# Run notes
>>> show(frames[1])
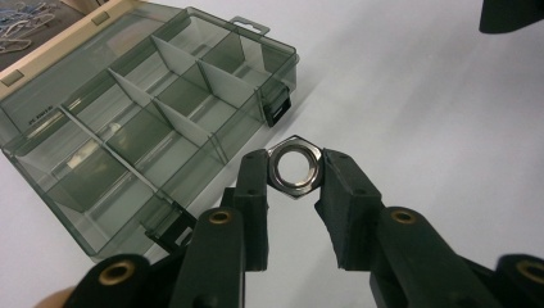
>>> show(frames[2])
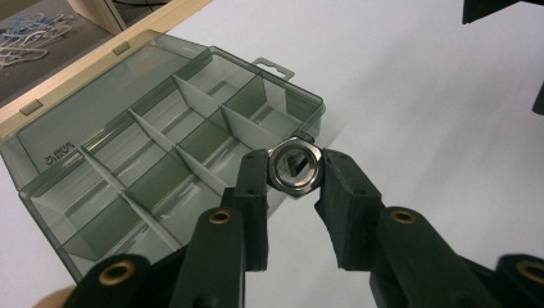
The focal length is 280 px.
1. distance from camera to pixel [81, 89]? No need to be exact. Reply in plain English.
Around 12 inches.
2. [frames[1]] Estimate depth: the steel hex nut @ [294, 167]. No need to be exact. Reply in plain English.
Around 8 inches.
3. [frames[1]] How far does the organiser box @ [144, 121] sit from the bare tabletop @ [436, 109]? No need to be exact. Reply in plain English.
Estimated: 9 inches.
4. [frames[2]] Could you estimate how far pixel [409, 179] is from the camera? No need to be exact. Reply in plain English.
8 inches.
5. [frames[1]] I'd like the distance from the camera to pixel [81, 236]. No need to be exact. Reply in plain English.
Looks like 6 inches.
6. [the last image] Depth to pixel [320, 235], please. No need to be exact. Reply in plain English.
The depth is 8 inches.
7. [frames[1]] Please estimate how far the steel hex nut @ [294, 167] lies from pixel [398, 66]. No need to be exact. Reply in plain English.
5 inches or so.
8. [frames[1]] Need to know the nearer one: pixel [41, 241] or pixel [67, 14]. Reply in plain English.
That's pixel [41, 241].
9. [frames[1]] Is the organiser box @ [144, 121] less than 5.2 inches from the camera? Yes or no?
no
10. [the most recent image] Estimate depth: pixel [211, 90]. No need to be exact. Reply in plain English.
About 11 inches.
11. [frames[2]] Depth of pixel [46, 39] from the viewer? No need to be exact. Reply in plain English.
Its depth is about 65 inches.
